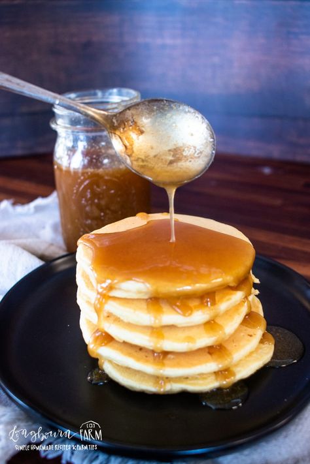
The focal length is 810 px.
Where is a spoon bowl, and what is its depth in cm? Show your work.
Location: (163, 140)
Endpoints: (110, 123), (212, 157)
Size in the image = sqrt((212 - 110)^2 + (157 - 123)^2) = 108 px
Physical size ≈ 7.1 cm
Depth = focal length * physical size / size in the image = 810 * 7.1 / 108 = 53.2 cm
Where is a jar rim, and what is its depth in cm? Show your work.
Location: (95, 101)
Endpoints: (50, 123), (137, 90)
Size in the image = sqrt((137 - 50)^2 + (123 - 90)^2) = 93 px
Physical size ≈ 7.2 cm
Depth = focal length * physical size / size in the image = 810 * 7.2 / 93 = 62.7 cm
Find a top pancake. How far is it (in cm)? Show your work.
Location: (163, 259)
Endpoints: (78, 258), (254, 254)
Size in the image = sqrt((254 - 78)^2 + (258 - 254)^2) = 176 px
Physical size ≈ 10.4 cm
Depth = focal length * physical size / size in the image = 810 * 10.4 / 176 = 47.9 cm
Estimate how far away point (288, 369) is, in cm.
47.6
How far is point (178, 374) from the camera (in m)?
0.458
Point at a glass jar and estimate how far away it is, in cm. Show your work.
Location: (93, 169)
Endpoints: (91, 91), (95, 229)
Size in the image = sqrt((95 - 91)^2 + (229 - 91)^2) = 138 px
Physical size ≈ 10.8 cm
Depth = focal length * physical size / size in the image = 810 * 10.8 / 138 = 63.4 cm
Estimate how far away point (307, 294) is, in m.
0.542
